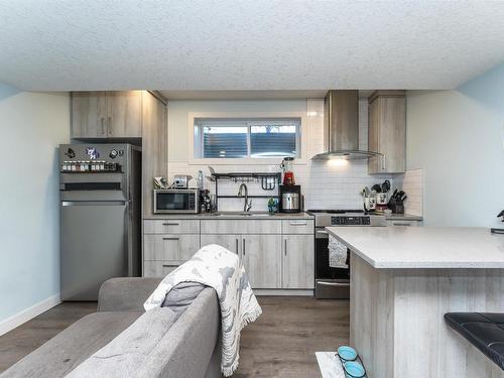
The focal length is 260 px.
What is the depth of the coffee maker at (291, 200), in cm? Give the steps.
Opposite edges: (290, 184), (290, 213)
Physical span ≈ 36.5 cm
Span in the image = 213 − 184 = 29 px
Distance = focal length × physical span / span in the image = 260 × 36.5 / 29 = 327.2 cm
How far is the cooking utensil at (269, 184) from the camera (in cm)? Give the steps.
Opposite edges: (260, 183), (275, 183)
Physical span ≈ 20.4 cm
Span in the image = 275 − 260 = 15 px
Distance = focal length × physical span / span in the image = 260 × 20.4 / 15 = 353.6 cm
